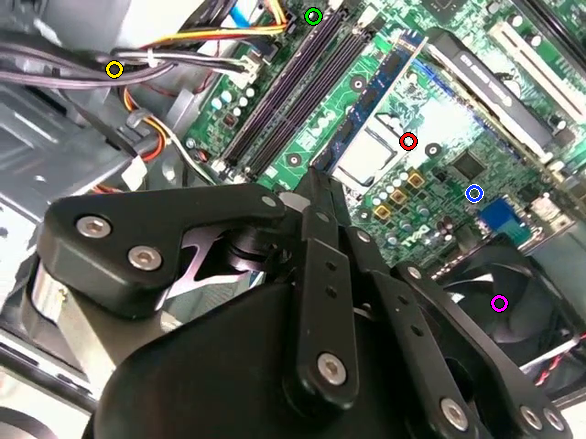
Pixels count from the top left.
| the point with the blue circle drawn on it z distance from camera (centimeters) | 28 |
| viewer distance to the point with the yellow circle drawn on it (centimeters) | 21 |
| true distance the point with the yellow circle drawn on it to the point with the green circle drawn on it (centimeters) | 13 |
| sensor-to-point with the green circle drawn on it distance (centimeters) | 24 |
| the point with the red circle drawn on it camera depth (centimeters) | 27 |
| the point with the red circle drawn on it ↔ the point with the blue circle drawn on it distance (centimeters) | 7 |
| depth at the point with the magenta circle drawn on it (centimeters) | 21 |
